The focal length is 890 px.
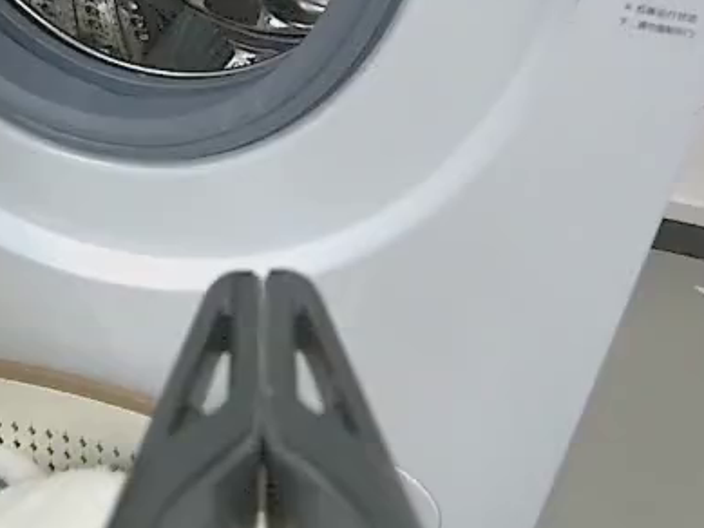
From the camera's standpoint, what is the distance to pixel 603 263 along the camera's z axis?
45.0 cm

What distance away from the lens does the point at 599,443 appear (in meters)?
0.81

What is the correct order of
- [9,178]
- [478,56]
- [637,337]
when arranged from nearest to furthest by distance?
[478,56] → [9,178] → [637,337]

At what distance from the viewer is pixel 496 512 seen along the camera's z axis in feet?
1.91

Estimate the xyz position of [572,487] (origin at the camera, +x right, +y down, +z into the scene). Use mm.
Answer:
(182, 187, 767)

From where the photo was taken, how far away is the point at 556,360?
49.4cm

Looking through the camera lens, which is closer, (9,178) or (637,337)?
(9,178)

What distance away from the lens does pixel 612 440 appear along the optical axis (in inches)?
32.05

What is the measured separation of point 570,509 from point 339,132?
43.3 centimetres

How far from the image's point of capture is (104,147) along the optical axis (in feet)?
1.66

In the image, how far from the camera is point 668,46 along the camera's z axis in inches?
14.97

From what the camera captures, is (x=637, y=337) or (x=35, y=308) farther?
(x=637, y=337)

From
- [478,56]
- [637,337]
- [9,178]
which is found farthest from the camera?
[637,337]

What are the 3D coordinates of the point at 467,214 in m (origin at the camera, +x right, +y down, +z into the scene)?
(0.057, -0.025, 0.452)

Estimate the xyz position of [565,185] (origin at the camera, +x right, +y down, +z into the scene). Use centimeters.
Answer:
(9.9, -3.7, 43.1)

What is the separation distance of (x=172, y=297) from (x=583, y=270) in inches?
9.40

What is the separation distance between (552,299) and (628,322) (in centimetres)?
50.6

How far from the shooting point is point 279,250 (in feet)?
1.68

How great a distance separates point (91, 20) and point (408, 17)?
44.4cm

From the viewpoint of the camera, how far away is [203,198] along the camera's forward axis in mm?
509

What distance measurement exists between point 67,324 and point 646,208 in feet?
1.19

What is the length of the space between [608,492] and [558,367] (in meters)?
0.32

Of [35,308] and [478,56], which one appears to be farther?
[35,308]
